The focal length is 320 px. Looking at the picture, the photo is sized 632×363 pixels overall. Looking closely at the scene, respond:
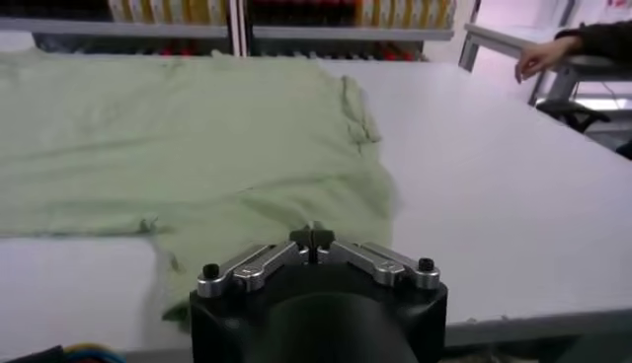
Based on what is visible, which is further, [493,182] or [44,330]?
[493,182]

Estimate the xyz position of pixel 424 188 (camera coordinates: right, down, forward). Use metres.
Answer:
(0.114, 0.007, 0.353)

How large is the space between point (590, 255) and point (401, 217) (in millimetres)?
163

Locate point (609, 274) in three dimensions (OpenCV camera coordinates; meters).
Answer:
(0.237, 0.075, 0.262)

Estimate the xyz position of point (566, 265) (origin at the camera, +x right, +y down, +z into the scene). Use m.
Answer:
(0.206, 0.069, 0.267)

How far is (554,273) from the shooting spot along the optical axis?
259 millimetres

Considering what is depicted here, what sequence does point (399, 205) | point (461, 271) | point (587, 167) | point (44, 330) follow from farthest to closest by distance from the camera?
point (587, 167)
point (399, 205)
point (461, 271)
point (44, 330)

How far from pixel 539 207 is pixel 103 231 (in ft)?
1.387

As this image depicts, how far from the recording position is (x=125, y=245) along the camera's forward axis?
0.882 feet

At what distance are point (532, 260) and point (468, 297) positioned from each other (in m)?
0.080

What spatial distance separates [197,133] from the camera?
42.7 cm

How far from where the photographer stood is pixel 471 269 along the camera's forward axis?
26.0 centimetres

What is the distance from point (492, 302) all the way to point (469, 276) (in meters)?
0.024

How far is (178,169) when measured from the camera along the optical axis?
0.358 metres

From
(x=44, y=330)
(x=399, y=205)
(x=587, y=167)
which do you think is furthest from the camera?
(x=587, y=167)

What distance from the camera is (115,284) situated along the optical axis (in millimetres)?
234

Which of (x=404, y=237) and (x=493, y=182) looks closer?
(x=404, y=237)

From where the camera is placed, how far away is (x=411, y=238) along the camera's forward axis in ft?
0.940

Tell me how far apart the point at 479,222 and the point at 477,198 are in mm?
42

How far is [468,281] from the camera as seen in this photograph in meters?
0.250

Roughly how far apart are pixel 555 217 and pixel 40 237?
47.7 centimetres

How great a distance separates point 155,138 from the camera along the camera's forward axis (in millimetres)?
410

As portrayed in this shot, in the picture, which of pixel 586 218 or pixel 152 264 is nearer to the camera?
pixel 152 264
